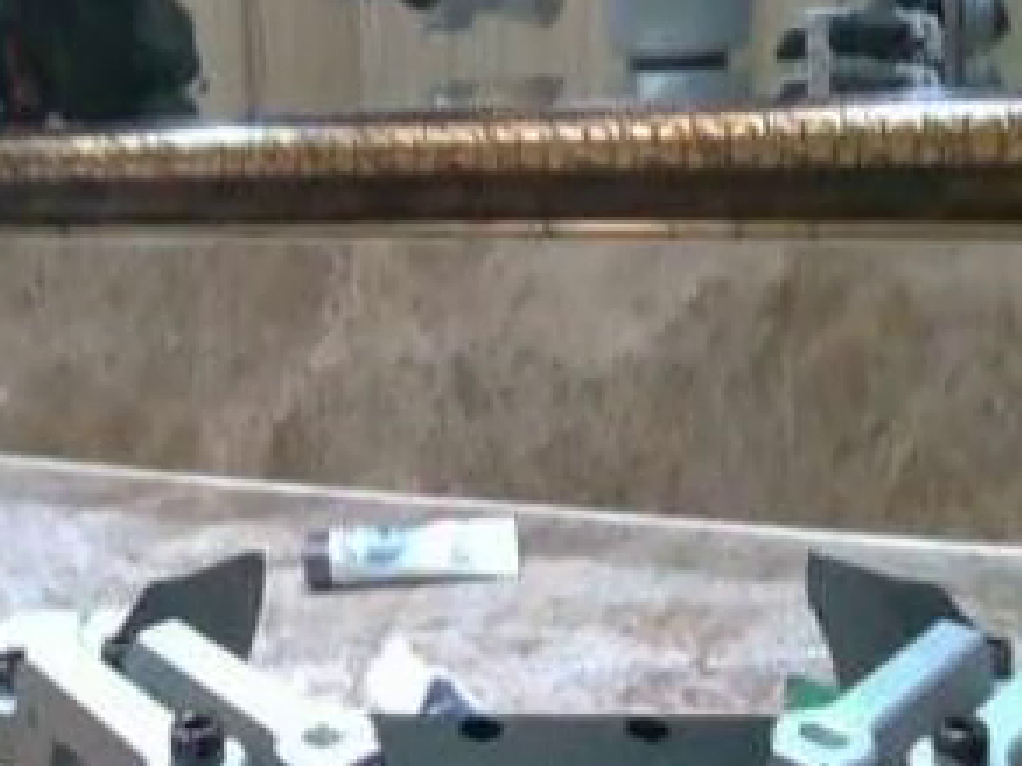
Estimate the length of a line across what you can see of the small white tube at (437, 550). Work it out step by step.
Physical span ≈ 11.4 cm
Edge pixels: (305, 559), (514, 546)
Apparent span = √((514 − 305)² + (559 − 546)²) = 209 px
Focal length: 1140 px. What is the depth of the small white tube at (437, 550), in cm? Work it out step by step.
Depth = focal length × physical span ÷ apparent span = 1140 × 11.4 ÷ 209 = 62.2 cm
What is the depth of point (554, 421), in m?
0.668
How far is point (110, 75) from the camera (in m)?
1.883
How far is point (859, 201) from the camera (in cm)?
59.3
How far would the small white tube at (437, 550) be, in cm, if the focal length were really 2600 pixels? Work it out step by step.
Depth = focal length × physical span ÷ apparent span = 2600 × 11.4 ÷ 209 = 141.8 cm
